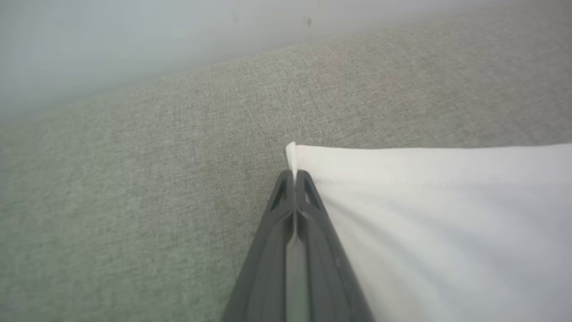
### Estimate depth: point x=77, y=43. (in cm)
20.3 centimeters from the camera.

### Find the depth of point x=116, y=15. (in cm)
That's 19.5 centimeters.

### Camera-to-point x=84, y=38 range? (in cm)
About 20.2 centimeters.

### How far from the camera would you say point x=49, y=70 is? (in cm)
Close to 21.4 centimeters.

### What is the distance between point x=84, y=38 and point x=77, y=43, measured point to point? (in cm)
Just about 0.9 centimeters.

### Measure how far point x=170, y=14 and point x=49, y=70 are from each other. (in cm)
Around 14.6 centimeters, point to point.

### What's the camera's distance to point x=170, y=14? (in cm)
The camera is 21.0 centimeters from point x=170, y=14.

